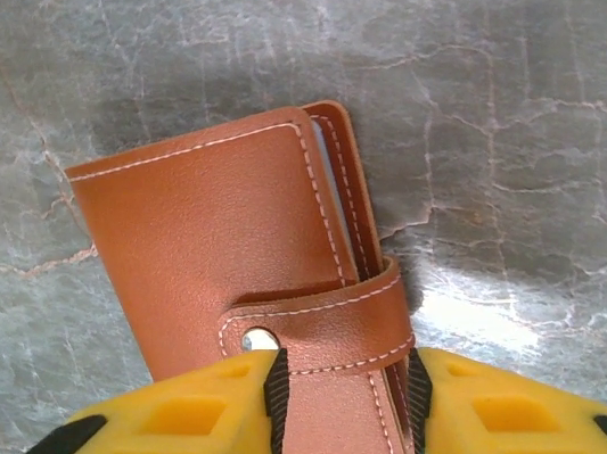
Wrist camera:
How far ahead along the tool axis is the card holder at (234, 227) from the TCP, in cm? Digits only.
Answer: 2.1
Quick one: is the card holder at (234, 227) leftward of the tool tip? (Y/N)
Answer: Y.
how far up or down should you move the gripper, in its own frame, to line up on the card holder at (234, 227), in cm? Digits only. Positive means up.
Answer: 2.2
